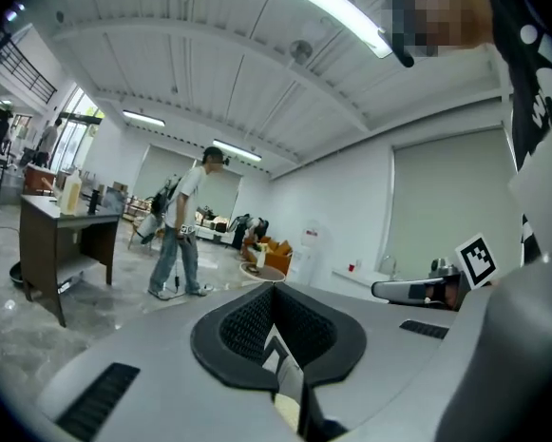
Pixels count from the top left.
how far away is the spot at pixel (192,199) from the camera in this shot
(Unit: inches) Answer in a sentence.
Along the camera's viewing axis, the spot at pixel (192,199) is 46.5 in out.
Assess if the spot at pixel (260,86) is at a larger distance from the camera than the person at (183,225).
yes
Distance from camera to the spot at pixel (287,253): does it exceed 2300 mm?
yes
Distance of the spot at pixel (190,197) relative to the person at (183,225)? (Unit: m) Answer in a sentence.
A string stretched from the person at (183,225) to the spot at pixel (190,197) would measure 0.268 m.
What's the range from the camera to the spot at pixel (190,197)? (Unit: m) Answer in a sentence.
The spot at pixel (190,197) sits 1.160 m from the camera.
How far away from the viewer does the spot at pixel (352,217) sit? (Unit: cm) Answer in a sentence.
The spot at pixel (352,217) appears at a camera distance of 196.3 cm.
